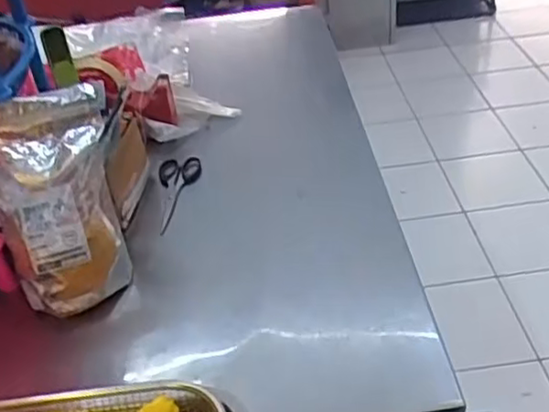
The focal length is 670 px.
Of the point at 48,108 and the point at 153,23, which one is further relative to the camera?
the point at 153,23

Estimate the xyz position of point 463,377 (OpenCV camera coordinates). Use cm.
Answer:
(45.8, 41.5, 160.5)

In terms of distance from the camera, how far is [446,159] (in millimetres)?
2224

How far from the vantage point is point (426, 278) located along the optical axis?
184.3cm

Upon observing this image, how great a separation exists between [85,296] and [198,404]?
0.245 metres

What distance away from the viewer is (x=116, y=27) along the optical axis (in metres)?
1.245

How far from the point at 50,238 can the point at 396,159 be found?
1.662m

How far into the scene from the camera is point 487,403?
1.557 meters

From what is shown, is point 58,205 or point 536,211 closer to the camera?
point 58,205

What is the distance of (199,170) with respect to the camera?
939mm

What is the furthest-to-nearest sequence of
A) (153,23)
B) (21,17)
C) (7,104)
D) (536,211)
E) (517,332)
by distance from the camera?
(536,211) > (517,332) > (153,23) > (21,17) > (7,104)

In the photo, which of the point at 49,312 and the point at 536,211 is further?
the point at 536,211

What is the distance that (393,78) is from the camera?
2589 millimetres

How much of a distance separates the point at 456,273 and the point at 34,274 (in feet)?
4.572

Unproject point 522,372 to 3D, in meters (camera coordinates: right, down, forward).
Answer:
(0.607, 0.408, 1.624)

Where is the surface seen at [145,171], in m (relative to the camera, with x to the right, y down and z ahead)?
(-0.176, -0.047, 0.919)

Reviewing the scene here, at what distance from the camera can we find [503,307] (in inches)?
72.00

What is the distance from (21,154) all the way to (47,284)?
5.61 inches

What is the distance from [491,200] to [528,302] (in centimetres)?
37.9

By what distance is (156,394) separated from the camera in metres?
0.556

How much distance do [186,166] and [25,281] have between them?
291 mm

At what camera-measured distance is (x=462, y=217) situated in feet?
6.768

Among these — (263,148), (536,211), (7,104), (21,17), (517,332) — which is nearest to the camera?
(7,104)
